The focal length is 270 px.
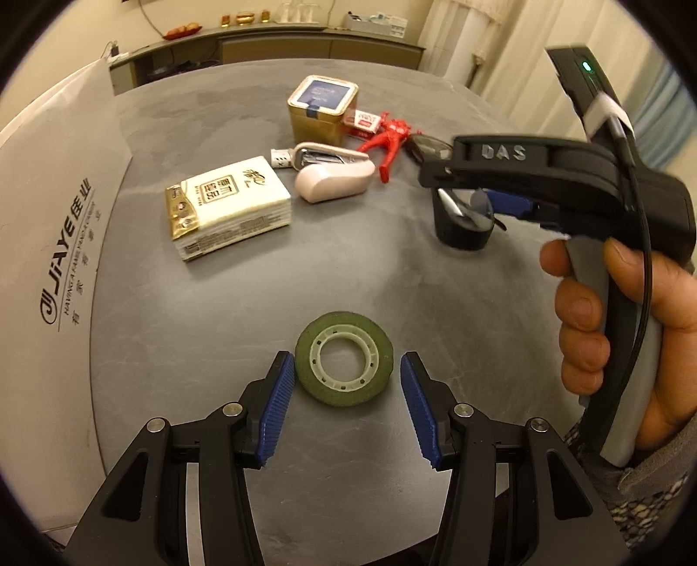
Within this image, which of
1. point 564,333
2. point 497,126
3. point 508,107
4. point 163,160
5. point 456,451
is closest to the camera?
point 456,451

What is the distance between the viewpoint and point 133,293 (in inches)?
5.10

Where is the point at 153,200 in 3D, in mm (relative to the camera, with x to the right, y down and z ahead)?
(-152, -70, 165)

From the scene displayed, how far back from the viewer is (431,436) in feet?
0.231

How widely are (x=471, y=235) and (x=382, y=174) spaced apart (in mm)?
86

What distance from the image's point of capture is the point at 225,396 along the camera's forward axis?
0.116 meters

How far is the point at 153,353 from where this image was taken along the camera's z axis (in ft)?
0.384

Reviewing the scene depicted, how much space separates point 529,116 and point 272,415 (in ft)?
6.286

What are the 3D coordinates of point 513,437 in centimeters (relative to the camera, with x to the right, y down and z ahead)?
(5.3, 4.7, 6.3)

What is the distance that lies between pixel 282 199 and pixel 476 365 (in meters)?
0.154

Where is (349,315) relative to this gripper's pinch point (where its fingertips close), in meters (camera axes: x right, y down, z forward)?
(0.003, -0.022, 0.001)

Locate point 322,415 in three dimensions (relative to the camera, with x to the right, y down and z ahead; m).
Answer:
(-0.011, 0.061, 0.120)

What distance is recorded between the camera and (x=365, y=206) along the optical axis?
0.628ft

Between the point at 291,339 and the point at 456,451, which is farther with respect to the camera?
the point at 291,339

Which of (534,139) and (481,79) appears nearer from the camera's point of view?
(534,139)

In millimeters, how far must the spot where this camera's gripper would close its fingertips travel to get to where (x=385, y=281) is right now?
57

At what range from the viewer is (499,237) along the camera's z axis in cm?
20.6

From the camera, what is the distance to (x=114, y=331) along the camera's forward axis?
11.6 cm

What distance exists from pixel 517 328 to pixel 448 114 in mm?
351

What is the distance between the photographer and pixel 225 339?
0.130 metres

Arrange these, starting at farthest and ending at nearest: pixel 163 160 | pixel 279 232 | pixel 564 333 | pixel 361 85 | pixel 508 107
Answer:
pixel 508 107 > pixel 361 85 > pixel 163 160 > pixel 279 232 > pixel 564 333

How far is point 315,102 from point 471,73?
6.413ft

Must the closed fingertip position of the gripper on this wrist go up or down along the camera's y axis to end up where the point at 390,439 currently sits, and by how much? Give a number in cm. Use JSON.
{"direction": "down", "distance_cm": 4.1}

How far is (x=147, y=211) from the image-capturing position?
0.160 meters

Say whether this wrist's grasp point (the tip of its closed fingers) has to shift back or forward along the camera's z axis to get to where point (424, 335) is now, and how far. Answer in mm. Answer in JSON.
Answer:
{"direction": "forward", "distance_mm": 20}

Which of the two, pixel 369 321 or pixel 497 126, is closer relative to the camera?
pixel 369 321

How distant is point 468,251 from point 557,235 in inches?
6.39
